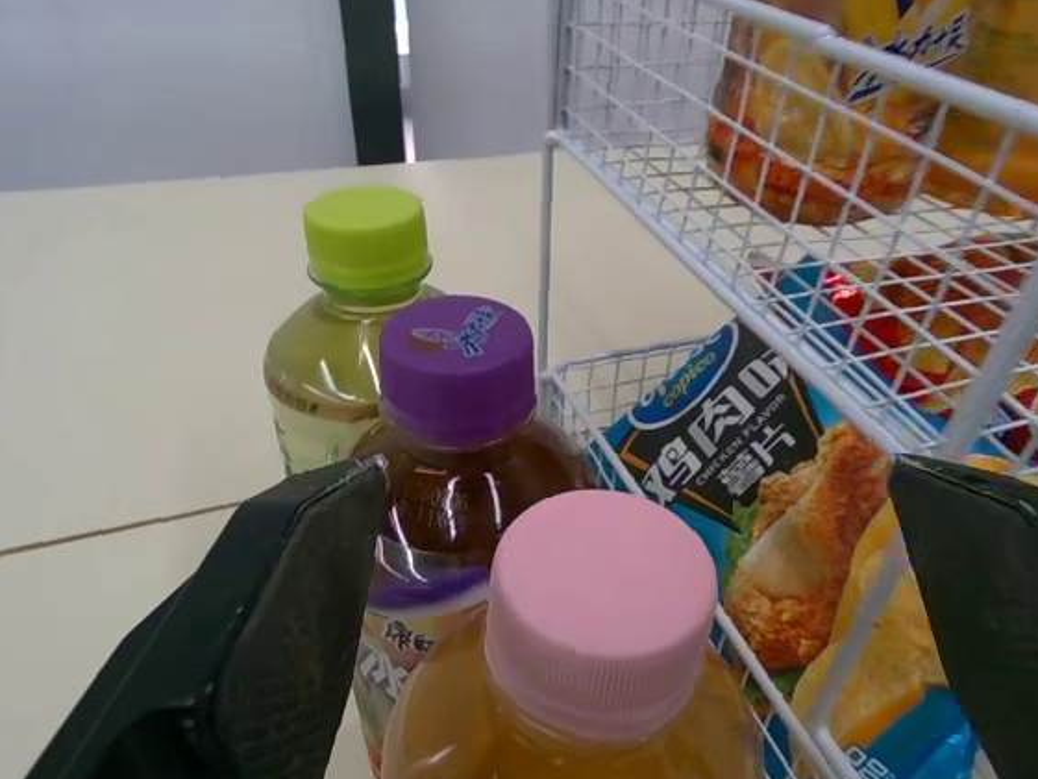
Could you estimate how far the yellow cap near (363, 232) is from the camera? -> 17.0 centimetres
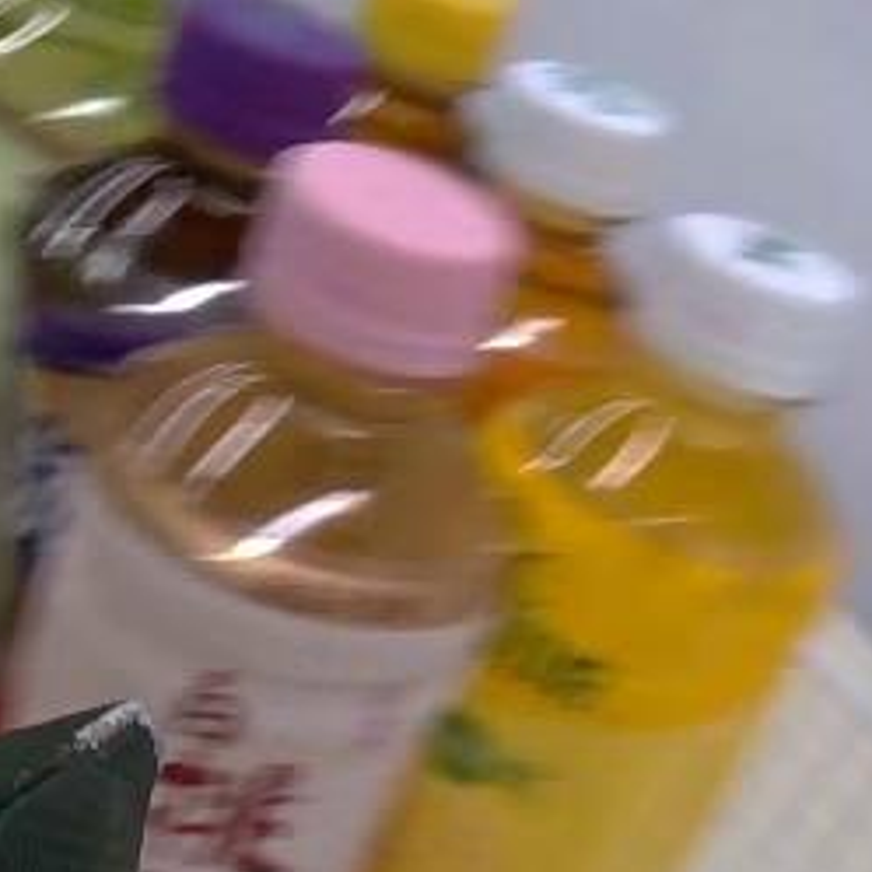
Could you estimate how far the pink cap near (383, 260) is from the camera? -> 15.7 centimetres
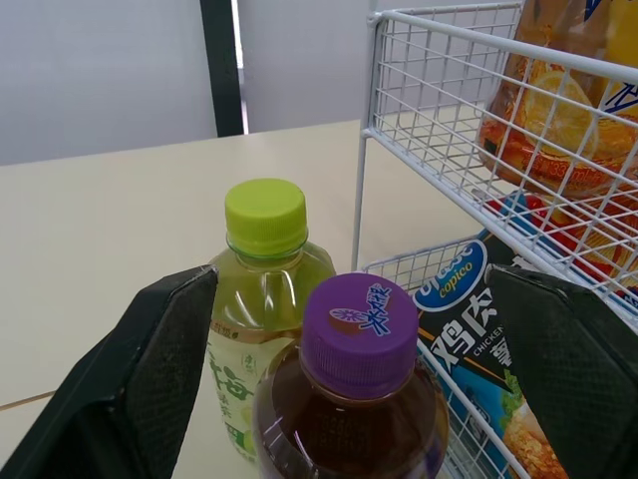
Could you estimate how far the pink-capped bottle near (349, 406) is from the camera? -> 10.0 centimetres
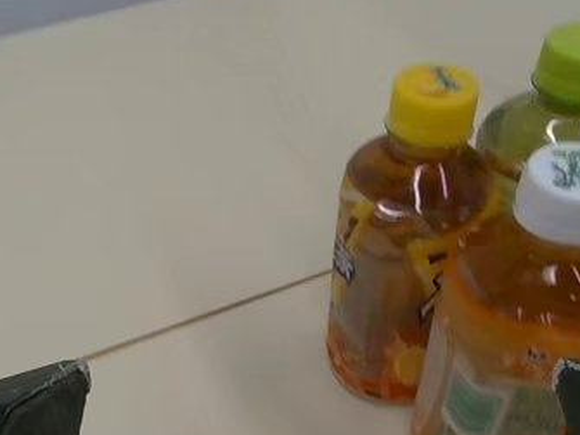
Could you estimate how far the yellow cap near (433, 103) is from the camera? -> 22.1 centimetres
